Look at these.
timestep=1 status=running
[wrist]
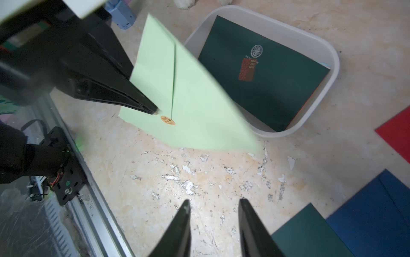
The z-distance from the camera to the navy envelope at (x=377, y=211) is 8 inches.
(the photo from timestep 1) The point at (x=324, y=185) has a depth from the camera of 8 inches.
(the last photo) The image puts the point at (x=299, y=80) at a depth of 9 inches.
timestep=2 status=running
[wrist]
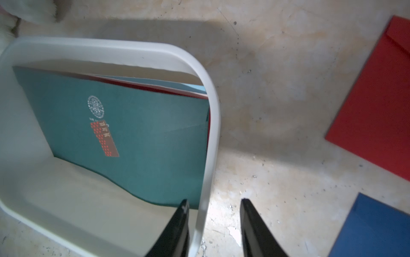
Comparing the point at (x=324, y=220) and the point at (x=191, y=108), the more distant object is the point at (x=324, y=220).
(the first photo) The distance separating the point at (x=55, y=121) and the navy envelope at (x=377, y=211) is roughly 29 inches.
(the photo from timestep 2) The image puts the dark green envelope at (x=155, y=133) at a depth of 5 inches.
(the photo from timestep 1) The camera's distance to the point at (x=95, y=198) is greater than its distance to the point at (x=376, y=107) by 4 inches.
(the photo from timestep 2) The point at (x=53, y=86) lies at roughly 6 inches from the camera.
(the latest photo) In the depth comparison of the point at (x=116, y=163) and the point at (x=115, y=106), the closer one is the point at (x=115, y=106).
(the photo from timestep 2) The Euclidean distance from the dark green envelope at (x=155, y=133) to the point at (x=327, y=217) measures 7 inches.
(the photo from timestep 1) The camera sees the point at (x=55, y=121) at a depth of 17 inches.
